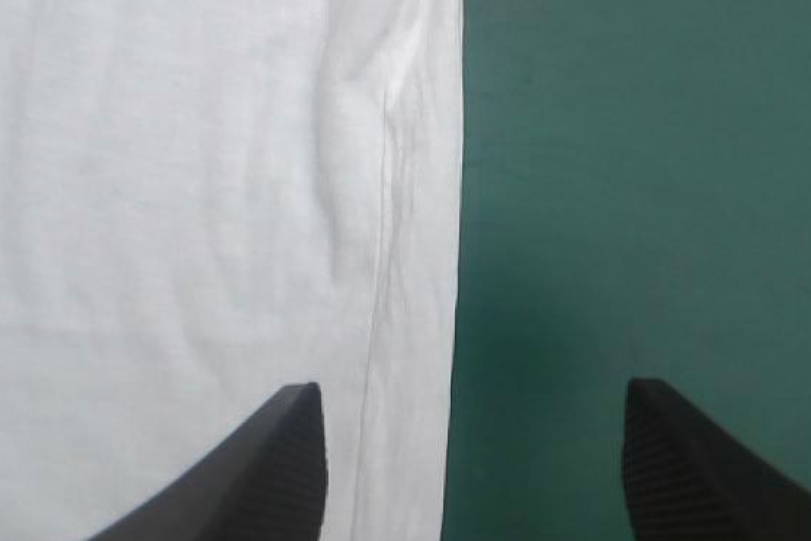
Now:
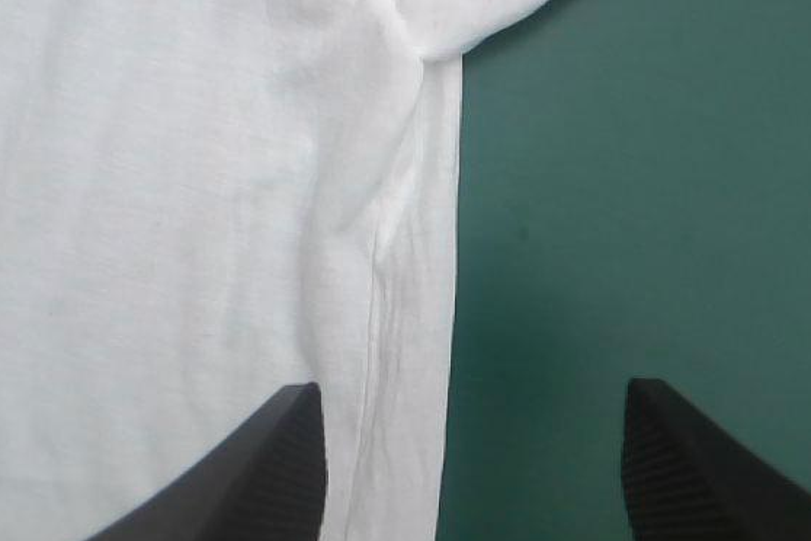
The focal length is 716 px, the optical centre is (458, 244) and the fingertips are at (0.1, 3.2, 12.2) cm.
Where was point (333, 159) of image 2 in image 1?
[343, 10]
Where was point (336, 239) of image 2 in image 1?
[347, 86]
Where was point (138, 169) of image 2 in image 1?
[158, 30]
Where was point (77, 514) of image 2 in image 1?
[110, 364]
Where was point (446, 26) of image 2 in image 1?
out of view
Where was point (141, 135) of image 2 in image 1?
out of view
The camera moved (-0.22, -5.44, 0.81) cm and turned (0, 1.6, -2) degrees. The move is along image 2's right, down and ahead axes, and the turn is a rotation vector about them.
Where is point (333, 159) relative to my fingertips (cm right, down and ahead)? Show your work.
Match in image 1: (343, 10)
Lens distortion: small
Corrected for the turn = (343, 10) rotated by (0, -1.6, 2) degrees = (331, 5)
Disparity in y = 5 - 159 = -154 px
Pixels from centre = 5 - 244 = -239 px
Depth = (focal length * move down - pixels from centre * move ahead) / disparity = (716 * (-5.44) - (-239) * 0.81) / (-154) = (-3895.04 - (-193.59)) / (-154) = -3701.45 / (-154) = 24.0 cm
Right of the camera = (x - centre x) * depth / focal length = (333 - 458) * 24.0 / 716 = -4.2 cm
Down from the camera = (y - centre y) * depth / focal length = (159 - 244) * 24.0 / 716 = -2.8 cm
From the fingertips = (right, down, depth) - fingertips = (-4.2, -2.8, 24.0) - (0.1, 3.2, 12.2) = (-4.3, -6.0, 11.8) cm
Would closing now pinch that exact spot? no
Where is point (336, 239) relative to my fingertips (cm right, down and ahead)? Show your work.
Match in image 1: (347, 86)
Lens distortion: small
Corrected for the turn = (347, 86) rotated by (0, -1.6, 2) degrees = (332, 81)
Disparity in y = 81 - 239 = -158 px
Pixels from centre = 81 - 244 = -163 px
Depth = (focal length * move down - pixels from centre * move ahead) / disparity = (716 * (-5.44) - (-163) * 0.81) / (-158) = (-3895.04 - (-132.03)) / (-158) = -3763.01 / (-158) = 23.8 cm
Right of the camera = (x - centre x) * depth / focal length = (336 - 458) * 23.8 / 716 = -4.1 cm
Down from the camera = (y - centre y) * depth / focal length = (239 - 244) * 23.8 / 716 = -0.2 cm
From the fingertips = (right, down, depth) - fingertips = (-4.1, -0.2, 23.8) - (0.1, 3.2, 12.2) = (-4.2, -3.4, 11.6) cm
Would closing now pinch that exact spot? no
